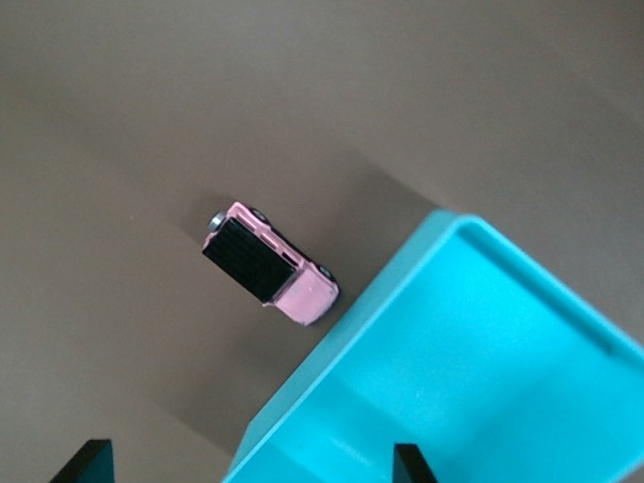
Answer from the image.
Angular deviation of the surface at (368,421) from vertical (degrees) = 90°
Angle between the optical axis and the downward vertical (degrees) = 13°
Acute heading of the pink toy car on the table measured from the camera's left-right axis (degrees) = 41°
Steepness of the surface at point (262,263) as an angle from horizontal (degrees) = 2°
